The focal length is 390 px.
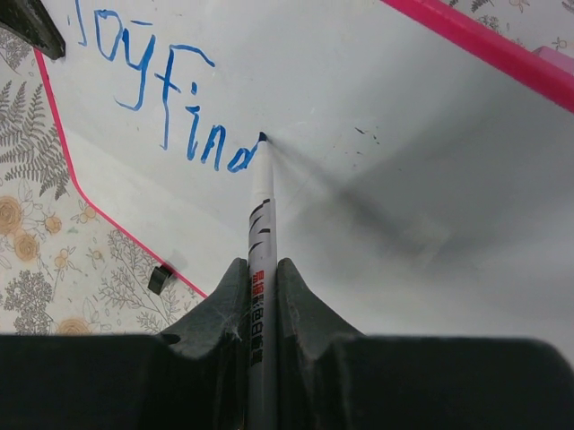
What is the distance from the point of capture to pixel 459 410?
0.030 meters

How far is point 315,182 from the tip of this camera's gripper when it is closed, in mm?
52

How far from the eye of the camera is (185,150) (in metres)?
0.216

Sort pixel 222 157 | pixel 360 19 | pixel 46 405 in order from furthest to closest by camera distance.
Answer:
pixel 222 157 > pixel 360 19 > pixel 46 405

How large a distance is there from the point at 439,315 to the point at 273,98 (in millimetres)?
131

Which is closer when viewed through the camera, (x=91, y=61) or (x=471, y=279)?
(x=471, y=279)

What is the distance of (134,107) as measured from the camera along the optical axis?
0.707ft

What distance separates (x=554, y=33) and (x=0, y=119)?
1.713 ft

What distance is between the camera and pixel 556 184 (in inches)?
4.85

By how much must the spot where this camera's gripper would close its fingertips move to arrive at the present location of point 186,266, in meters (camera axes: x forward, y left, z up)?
(0.172, 0.076, -0.023)

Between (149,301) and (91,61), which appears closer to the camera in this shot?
(91,61)

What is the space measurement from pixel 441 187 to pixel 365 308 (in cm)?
9.8

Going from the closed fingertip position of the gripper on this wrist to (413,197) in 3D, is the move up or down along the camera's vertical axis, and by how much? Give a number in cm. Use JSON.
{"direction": "up", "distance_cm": 2.7}

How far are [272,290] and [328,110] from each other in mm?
77

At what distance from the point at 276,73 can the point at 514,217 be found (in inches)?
4.02

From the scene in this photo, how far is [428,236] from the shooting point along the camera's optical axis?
6.49 inches

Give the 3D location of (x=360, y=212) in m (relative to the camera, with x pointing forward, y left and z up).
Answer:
(0.177, -0.033, 0.001)

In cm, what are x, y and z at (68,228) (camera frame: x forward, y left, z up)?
(37.6, 22.0, -1.4)

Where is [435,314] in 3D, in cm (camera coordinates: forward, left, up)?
(19.4, -7.3, -4.9)

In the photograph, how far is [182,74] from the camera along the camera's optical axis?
0.181 metres

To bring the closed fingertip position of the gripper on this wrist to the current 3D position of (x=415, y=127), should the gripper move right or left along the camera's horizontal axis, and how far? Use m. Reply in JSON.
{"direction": "right", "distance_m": 0.053}

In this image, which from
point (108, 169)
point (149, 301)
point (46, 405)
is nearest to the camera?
point (46, 405)

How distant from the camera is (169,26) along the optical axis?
0.543 ft

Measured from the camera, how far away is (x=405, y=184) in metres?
0.154

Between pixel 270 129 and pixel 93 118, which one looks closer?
pixel 270 129

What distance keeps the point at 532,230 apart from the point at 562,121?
0.144 ft

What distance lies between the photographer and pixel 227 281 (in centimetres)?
11.5
